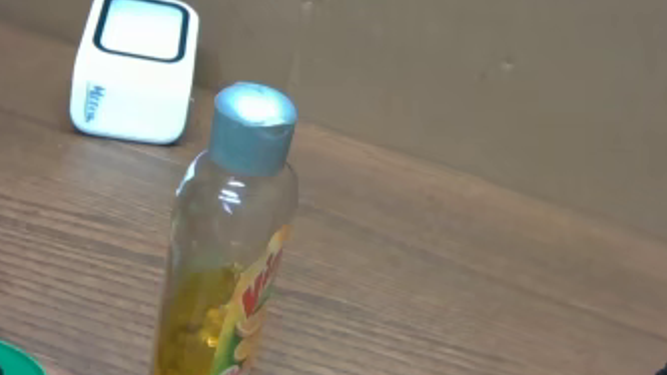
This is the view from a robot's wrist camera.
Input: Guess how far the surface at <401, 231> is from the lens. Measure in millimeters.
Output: 508
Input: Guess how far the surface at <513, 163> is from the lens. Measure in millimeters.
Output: 624
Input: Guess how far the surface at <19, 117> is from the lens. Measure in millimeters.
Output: 515
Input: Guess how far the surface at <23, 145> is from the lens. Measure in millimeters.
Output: 480
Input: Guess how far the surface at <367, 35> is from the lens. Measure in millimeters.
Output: 604
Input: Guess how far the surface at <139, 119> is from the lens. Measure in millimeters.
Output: 515
